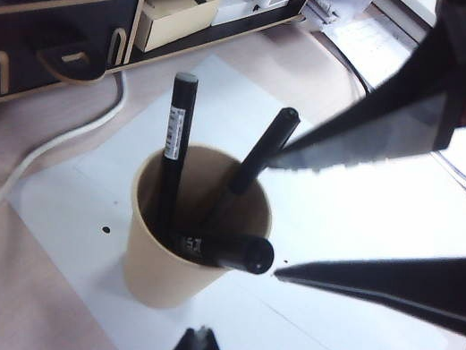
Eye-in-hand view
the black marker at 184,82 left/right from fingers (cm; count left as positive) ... 2
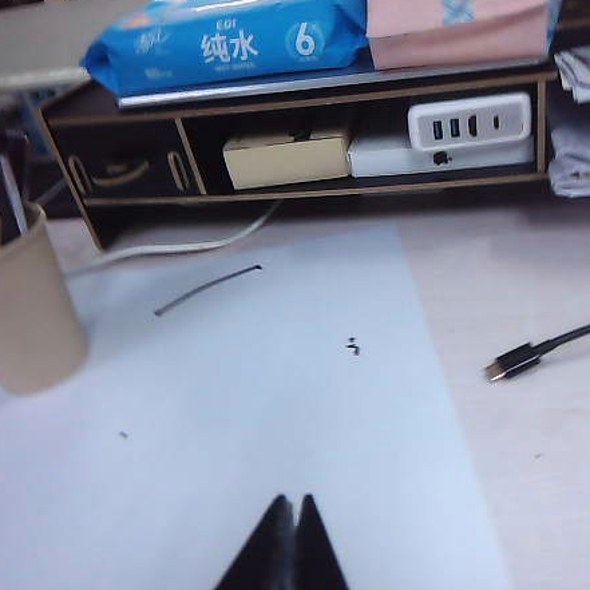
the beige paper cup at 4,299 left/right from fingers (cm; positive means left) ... 18
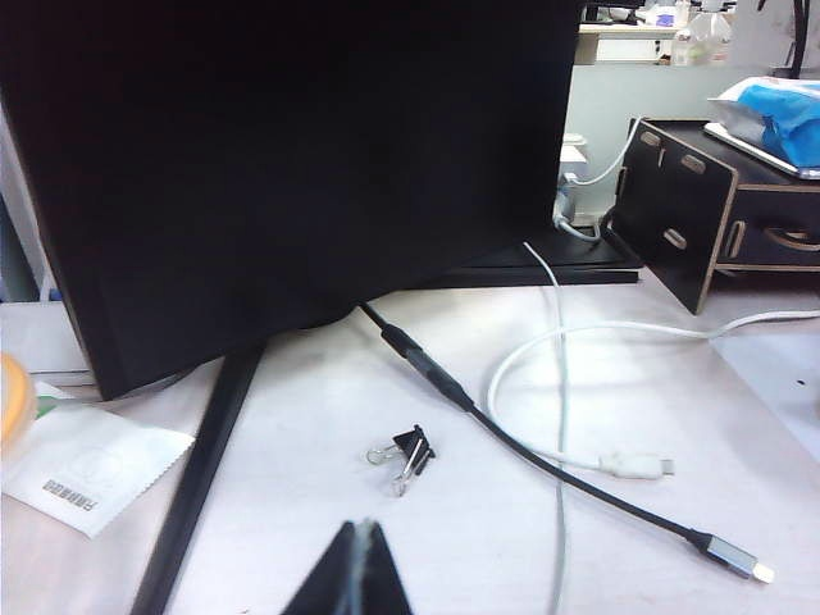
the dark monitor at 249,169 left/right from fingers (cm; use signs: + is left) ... 8
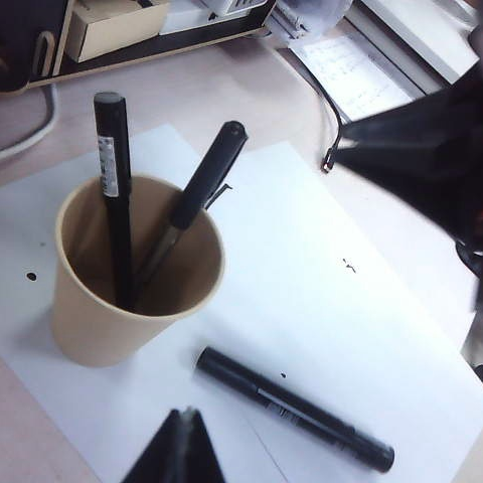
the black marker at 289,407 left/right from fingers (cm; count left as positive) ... -4
